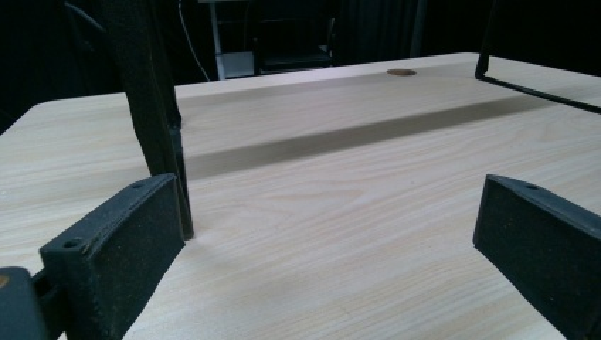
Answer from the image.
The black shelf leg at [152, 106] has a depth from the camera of 13.9 cm.
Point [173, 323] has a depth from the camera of 14.1 cm.
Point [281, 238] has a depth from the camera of 18.7 cm.
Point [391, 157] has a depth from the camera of 27.0 cm.
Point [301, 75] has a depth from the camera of 52.2 cm.
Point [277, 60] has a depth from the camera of 167.7 cm.
